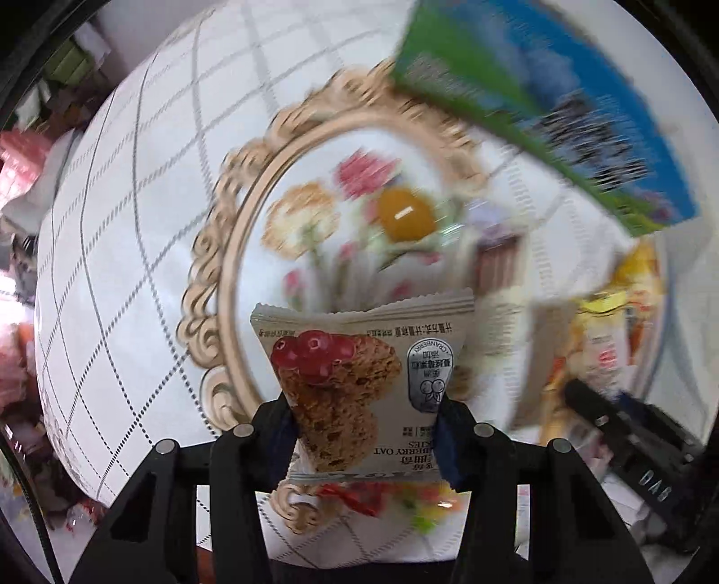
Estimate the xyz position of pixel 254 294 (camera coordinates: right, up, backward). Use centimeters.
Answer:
(-5.6, 0.5, -13.5)

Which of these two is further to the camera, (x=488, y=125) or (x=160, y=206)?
(x=488, y=125)

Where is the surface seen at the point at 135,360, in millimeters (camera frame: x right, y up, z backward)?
(-134, -33, -120)

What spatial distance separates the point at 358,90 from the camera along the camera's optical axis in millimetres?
141

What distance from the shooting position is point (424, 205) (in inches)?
5.81

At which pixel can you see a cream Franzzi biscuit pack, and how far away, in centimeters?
(499,287), 15.5 centimeters

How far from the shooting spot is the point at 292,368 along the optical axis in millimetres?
86

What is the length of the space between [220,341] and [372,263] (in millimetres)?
92

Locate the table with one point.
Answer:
(116,251)

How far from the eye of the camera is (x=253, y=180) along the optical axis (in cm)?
13.4

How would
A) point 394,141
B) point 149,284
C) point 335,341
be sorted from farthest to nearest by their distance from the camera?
point 394,141
point 149,284
point 335,341

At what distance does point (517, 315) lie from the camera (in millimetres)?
156

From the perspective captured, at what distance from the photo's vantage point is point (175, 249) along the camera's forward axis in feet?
0.412

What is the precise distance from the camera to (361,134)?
14.3 centimetres

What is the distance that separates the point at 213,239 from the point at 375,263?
89mm

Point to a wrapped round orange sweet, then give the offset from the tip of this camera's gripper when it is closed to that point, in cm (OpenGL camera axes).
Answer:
(404, 214), offset (2.3, 8.5, -1.6)

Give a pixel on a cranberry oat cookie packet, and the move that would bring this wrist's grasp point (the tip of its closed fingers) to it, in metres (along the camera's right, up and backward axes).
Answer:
(360,386), offset (-0.001, 0.009, 0.045)

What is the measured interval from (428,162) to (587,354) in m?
0.188

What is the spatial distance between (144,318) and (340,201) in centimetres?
13.1

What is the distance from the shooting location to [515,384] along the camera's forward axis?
0.160 m

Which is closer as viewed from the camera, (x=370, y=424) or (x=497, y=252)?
(x=370, y=424)
